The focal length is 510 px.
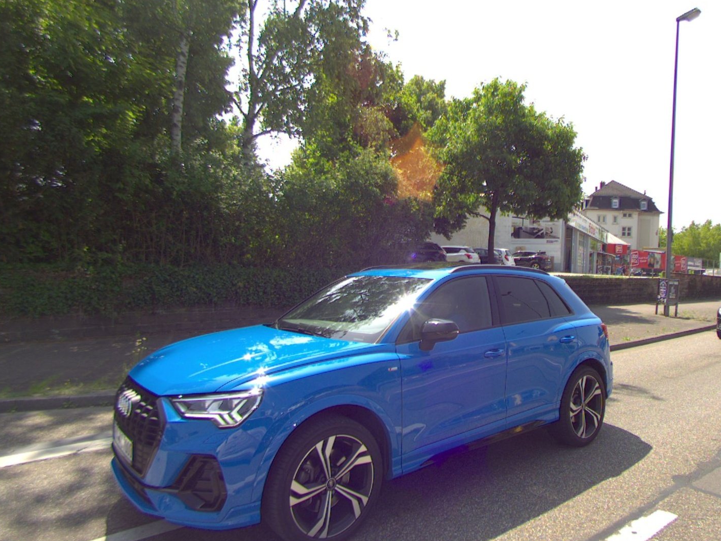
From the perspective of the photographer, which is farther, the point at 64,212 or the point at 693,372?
the point at 64,212

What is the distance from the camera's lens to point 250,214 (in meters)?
11.8

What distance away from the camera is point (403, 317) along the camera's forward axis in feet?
11.3

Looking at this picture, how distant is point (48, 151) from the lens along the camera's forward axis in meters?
8.93

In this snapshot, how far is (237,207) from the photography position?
1162cm

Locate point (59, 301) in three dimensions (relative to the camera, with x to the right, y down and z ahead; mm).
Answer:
(-5446, 555, 9767)

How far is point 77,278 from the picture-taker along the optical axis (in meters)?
9.96

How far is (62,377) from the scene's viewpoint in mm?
6874

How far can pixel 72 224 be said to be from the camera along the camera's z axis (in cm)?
1016

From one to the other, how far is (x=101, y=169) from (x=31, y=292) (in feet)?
8.06

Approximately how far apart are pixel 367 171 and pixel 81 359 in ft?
26.0

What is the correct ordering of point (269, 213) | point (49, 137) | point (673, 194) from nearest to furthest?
point (49, 137), point (269, 213), point (673, 194)

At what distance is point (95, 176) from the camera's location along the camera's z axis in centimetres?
956

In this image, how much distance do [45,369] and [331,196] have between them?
734 centimetres

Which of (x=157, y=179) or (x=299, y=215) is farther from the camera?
(x=299, y=215)

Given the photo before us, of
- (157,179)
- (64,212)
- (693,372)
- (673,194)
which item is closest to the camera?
(693,372)

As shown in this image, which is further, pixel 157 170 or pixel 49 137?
pixel 157 170

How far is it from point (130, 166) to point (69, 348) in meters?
3.42

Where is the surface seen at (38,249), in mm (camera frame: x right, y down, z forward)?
(-6611, -402, 11108)

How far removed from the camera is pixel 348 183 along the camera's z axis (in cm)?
1261

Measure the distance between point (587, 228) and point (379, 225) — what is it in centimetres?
3757

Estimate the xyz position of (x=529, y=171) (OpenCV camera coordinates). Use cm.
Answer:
(616, -346, 1791)

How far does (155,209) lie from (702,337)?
41.8ft
